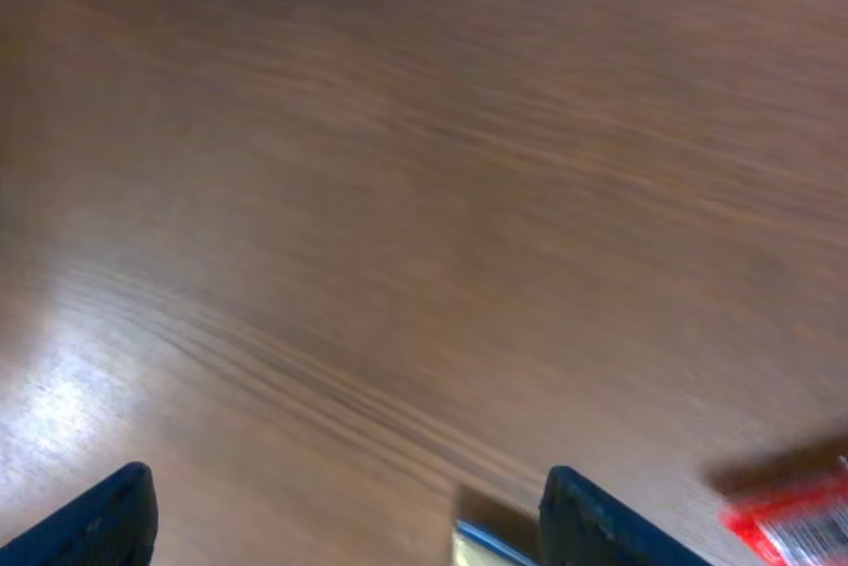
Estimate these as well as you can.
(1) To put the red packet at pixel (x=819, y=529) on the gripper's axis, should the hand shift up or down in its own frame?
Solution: Down.
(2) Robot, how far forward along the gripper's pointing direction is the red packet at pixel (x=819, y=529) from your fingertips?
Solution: 3.6 inches.
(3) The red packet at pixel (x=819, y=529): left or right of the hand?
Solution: Right.
